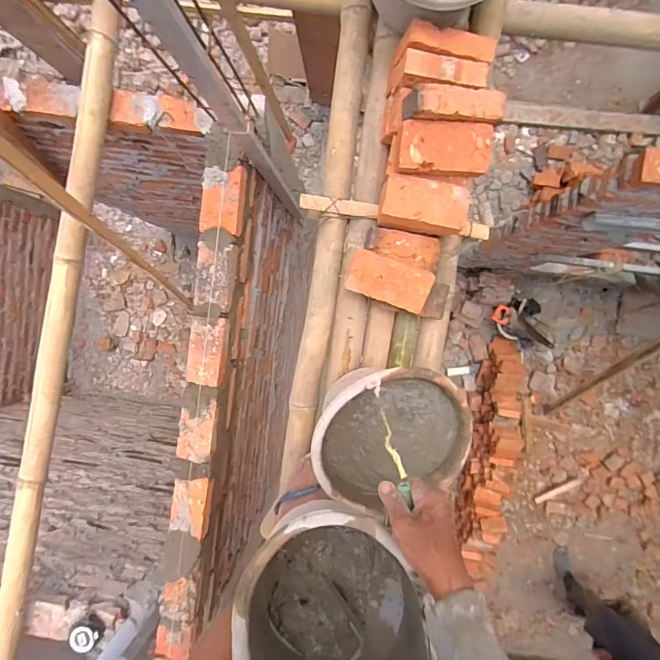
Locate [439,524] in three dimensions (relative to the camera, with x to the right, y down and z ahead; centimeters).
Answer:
(12.2, 21.6, 45.0)

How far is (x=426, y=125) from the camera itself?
2.322 feet

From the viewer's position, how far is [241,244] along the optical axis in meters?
0.955

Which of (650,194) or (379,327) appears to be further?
(650,194)

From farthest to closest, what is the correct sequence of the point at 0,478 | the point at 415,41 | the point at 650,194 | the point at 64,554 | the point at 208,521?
the point at 0,478
the point at 64,554
the point at 650,194
the point at 208,521
the point at 415,41

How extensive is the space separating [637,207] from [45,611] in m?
2.111

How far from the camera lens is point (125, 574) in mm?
1349

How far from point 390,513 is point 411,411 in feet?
0.937

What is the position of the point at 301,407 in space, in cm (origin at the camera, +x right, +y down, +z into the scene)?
(-6.4, 17.5, 90.8)

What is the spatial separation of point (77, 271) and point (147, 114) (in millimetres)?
442

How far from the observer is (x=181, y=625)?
960 mm

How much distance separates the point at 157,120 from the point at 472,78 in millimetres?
783

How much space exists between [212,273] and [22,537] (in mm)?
889

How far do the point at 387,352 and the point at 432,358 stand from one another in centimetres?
10.0

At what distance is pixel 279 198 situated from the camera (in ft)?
4.375

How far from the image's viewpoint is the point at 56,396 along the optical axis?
3.424ft

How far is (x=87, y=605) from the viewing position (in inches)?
46.49

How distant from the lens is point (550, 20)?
906 millimetres

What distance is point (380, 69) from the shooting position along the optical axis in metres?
0.847

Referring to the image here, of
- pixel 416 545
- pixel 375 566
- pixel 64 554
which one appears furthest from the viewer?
pixel 64 554

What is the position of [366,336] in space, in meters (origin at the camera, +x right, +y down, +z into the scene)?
(0.082, 0.014, 0.908)

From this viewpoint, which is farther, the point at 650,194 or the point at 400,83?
the point at 650,194
